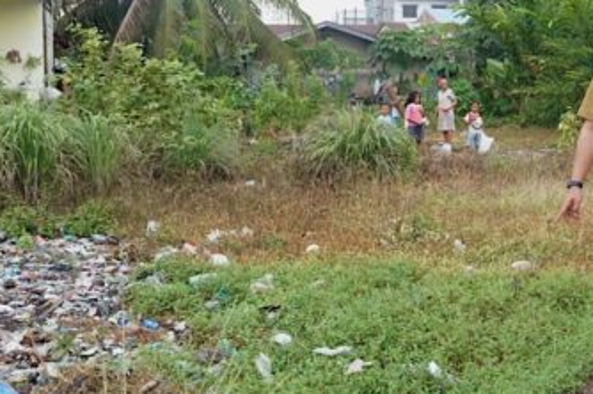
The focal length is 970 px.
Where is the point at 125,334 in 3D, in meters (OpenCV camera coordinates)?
(-0.99, 0.80, 5.68)

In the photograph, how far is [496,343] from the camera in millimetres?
5166

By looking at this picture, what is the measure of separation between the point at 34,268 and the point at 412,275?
3.08 metres

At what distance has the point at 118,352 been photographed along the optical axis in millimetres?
5260

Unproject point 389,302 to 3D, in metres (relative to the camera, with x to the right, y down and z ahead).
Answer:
(0.57, 0.64, 5.88)

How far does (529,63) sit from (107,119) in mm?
14968

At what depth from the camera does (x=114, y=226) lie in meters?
9.25

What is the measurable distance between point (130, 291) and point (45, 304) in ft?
1.86

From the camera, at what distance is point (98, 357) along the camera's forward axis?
5.18 metres

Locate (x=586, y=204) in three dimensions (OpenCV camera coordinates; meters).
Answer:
(2.98, 0.08, 9.76)

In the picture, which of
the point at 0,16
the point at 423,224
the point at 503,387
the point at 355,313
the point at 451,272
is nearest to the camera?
the point at 503,387

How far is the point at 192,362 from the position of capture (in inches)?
194

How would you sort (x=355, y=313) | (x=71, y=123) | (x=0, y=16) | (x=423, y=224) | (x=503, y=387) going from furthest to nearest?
(x=0, y=16) > (x=71, y=123) > (x=423, y=224) > (x=355, y=313) > (x=503, y=387)

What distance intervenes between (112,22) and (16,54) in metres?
4.57

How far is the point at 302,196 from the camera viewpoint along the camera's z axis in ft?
35.6

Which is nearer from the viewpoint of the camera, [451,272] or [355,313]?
[355,313]

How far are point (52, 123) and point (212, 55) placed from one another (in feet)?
37.1

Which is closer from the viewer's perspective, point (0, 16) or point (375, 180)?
point (375, 180)

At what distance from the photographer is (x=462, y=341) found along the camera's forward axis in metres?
5.16

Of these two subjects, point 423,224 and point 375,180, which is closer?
point 423,224

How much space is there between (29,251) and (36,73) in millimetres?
11143

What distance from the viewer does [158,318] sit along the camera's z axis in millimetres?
6165

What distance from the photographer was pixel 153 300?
6358 millimetres
